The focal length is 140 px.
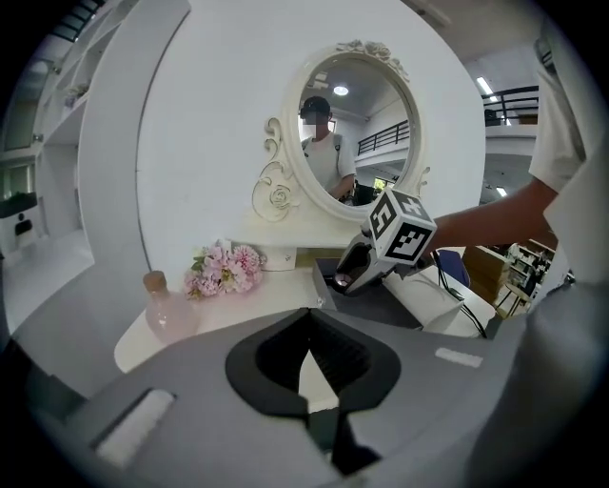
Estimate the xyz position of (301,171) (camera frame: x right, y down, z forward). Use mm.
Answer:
(-15, -200, 389)

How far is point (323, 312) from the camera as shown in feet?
0.328

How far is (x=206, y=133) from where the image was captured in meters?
0.321

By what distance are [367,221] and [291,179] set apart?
0.273m

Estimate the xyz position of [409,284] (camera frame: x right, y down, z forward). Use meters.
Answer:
(0.218, 0.093, 0.259)

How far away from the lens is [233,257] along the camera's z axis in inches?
9.85

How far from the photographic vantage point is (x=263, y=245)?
0.323m

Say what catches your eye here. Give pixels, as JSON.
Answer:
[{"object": "ornate oval mirror", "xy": [352, 133]}]

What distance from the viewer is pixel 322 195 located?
0.425m

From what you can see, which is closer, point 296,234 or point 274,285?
point 274,285

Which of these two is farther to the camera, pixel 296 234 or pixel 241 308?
pixel 296 234

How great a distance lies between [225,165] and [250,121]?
0.146 m

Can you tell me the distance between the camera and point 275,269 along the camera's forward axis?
1.210ft

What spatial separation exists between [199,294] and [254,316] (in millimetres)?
118

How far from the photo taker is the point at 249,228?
16.07 inches

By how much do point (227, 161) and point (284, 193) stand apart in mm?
196

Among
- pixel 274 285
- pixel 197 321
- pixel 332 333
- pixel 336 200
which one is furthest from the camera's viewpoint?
pixel 336 200

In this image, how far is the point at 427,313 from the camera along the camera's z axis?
0.180 metres
